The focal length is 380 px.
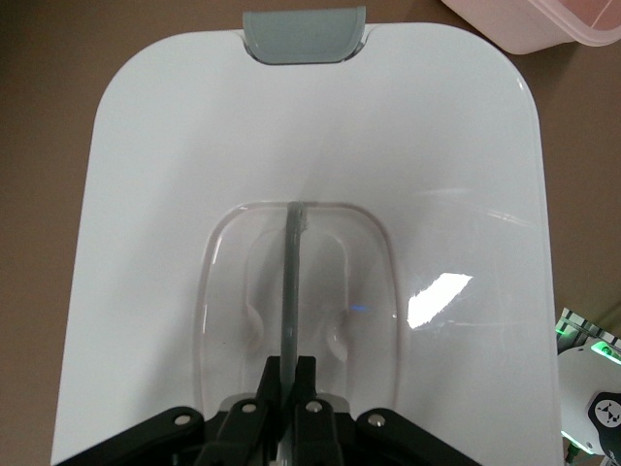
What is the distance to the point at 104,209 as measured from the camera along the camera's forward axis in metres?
0.18

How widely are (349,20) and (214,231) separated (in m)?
0.12

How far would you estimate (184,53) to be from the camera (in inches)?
7.83

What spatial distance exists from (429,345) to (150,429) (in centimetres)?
11.9

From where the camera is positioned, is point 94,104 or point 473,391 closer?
point 473,391

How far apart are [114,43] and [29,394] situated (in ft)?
1.46

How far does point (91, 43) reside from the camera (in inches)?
16.74

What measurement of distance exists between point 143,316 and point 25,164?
379 mm

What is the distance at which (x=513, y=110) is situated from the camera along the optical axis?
18.1 cm

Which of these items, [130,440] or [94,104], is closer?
[130,440]

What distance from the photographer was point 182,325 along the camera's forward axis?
18.0 cm

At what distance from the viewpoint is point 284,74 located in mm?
194

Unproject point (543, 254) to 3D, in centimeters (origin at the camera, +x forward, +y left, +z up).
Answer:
(16.9, -10.5, -0.8)

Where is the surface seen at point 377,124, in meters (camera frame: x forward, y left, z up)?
(0.189, -0.032, 0.057)

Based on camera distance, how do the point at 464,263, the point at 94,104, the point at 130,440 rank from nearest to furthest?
the point at 130,440, the point at 464,263, the point at 94,104

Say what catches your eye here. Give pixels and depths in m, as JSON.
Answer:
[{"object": "handle bar", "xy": [293, 282], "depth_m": 0.158}]

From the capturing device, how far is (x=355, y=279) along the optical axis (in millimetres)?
183

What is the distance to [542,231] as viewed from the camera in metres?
0.17
